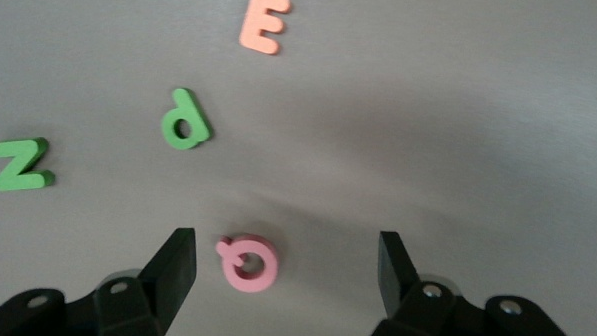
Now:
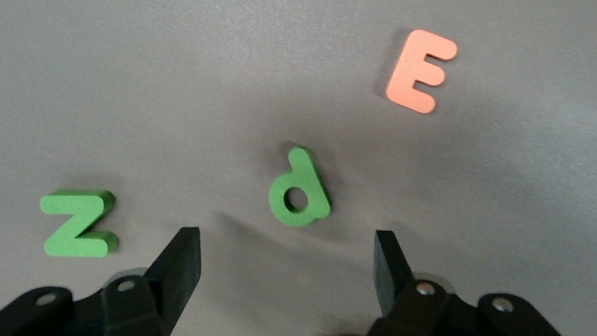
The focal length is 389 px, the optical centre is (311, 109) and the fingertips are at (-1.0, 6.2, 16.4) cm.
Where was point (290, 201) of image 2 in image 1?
[179, 130]
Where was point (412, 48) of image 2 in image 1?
[255, 5]
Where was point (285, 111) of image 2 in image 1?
[169, 62]
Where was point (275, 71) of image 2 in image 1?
[160, 31]
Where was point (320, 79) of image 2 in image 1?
[193, 35]
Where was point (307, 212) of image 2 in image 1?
[192, 137]
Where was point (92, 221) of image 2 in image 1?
[30, 160]
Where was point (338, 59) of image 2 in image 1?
[205, 18]
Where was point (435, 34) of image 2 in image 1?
out of view
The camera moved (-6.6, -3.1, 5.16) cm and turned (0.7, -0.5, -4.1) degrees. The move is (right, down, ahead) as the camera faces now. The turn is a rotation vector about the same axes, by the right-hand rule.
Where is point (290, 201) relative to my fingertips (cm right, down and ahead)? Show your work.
Match in image 1: (179, 130)
Lens distortion: small
With the camera's turn undone = (179, 130) rotated by (-0.7, 0.5, 4.1) degrees = (181, 125)
Shift in x = 181 - 290 = -109 px
Pixels from centre = 181 - 311 = -130 px
Depth = (focal length * move right - pixels from centre * move ahead) / shift = (389 * (-6.6) - (-130) * 5.16) / (-109) = (-2567.4 - (-670.8)) / (-109) = -1896.6 / (-109) = 17.4 cm
Right of the camera = (x - centre x) * depth / focal length = (290 - 311) * 17.4 / 389 = -0.9 cm
Down from the camera = (y - centre y) * depth / focal length = (201 - 109) * 17.4 / 389 = 4.1 cm
Offset = (right, down, depth) - fingertips = (-0.9, 4.1, 17.4) - (-1.0, 6.2, 16.4) = (0.1, -2.1, 1.0) cm
Between the fingers? no
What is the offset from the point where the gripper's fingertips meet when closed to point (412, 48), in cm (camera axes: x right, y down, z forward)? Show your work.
Match in image 1: (255, 5)
Lens distortion: small
With the camera's turn undone = (255, 5) rotated by (-0.7, 0.5, 4.1) degrees = (266, 7)
Shift in x = 266 - 412 = -146 px
Pixels from centre = 266 - 311 = -45 px
Depth = (focal length * move right - pixels from centre * move ahead) / shift = (389 * (-6.6) - (-45) * 5.16) / (-146) = (-2567.4 - (-232.2)) / (-146) = -2335.2 / (-146) = 16.0 cm
Right of the camera = (x - centre x) * depth / focal length = (412 - 311) * 16.0 / 389 = 4.2 cm
Down from the camera = (y - centre y) * depth / focal length = (48 - 109) * 16.0 / 389 = -2.5 cm
Offset = (right, down, depth) - fingertips = (4.2, -2.5, 16.0) - (-1.0, 6.2, 16.4) = (5.2, -8.7, -0.4) cm
Between the fingers? no
